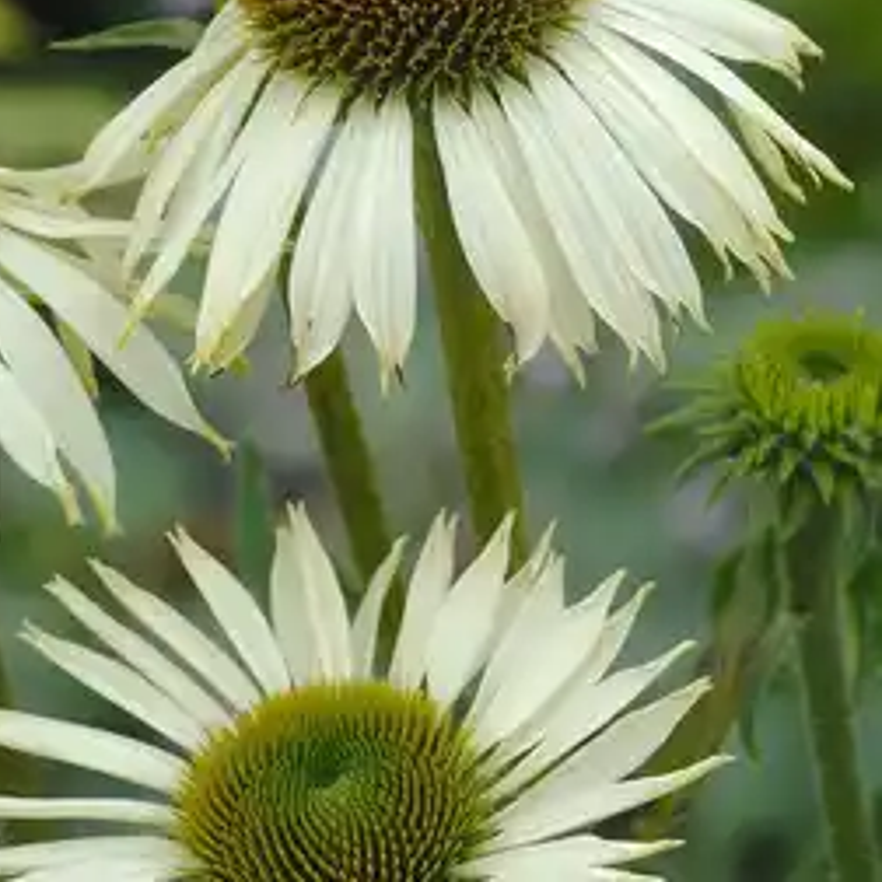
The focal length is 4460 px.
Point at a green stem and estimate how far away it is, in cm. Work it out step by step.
Pixel: (470, 358)
Opposite edges: (421, 124), (516, 558)
Apparent size = √((516 − 421)² + (558 − 124)²) = 444 px
Actual size ≈ 4.6 cm
Depth = focal length × actual size / apparent size = 4460 × 4.6 / 444 = 46.2 cm
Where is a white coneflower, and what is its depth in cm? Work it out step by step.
Pixel: (470, 82)
Opposite edges: (92, 145), (792, 75)
Apparent size = √((792 − 92)² + (145 − 75)²) = 703 px
Actual size ≈ 7.3 cm
Depth = focal length × actual size / apparent size = 4460 × 7.3 / 703 = 46.3 cm
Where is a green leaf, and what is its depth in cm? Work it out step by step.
Pixel: (138, 36)
Opposite edges: (54, 43), (201, 29)
Apparent size = √((201 − 54)² + (43 − 29)²) = 148 px
Actual size ≈ 1.6 cm
Depth = focal length × actual size / apparent size = 4460 × 1.6 / 148 = 48.2 cm
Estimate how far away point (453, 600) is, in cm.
45.4
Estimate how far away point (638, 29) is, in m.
0.466
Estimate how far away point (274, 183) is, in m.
0.450
